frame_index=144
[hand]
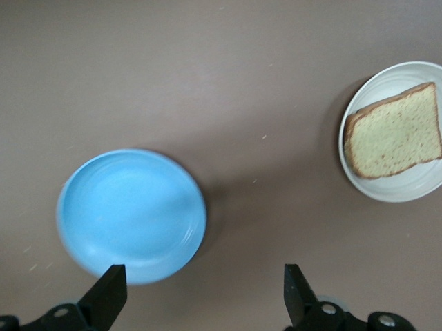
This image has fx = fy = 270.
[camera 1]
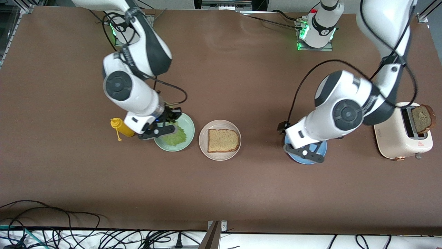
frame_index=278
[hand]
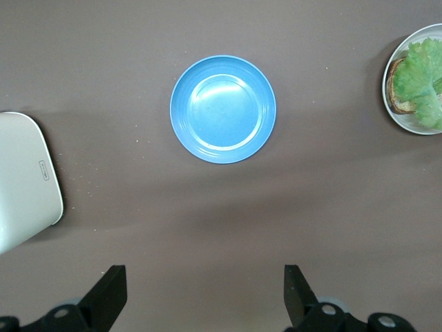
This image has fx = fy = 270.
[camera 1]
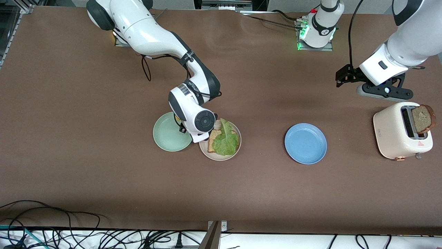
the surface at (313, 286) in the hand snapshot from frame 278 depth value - 60.2 centimeters
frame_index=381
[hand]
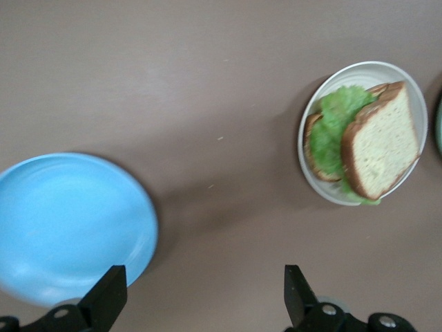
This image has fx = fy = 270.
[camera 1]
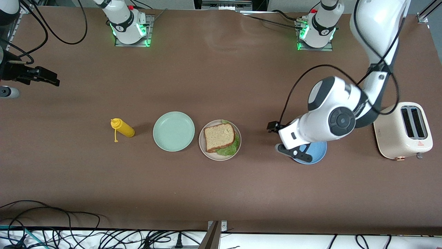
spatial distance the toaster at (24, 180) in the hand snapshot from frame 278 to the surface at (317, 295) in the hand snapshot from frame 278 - 63.4 centimeters
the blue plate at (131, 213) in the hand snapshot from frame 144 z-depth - 38.4 centimeters
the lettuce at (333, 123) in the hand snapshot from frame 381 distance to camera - 33.3 centimeters
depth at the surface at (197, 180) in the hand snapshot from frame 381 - 36.1 centimeters
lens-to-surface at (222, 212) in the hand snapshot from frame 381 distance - 37.9 centimeters
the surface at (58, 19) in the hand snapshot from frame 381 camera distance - 29.1 centimeters
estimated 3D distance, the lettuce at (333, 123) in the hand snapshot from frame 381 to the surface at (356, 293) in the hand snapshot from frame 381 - 31.6 centimeters
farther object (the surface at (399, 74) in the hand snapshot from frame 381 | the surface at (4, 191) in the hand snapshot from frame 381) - the surface at (399, 74) in the hand snapshot from frame 381
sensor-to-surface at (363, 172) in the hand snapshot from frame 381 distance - 32.8 centimeters
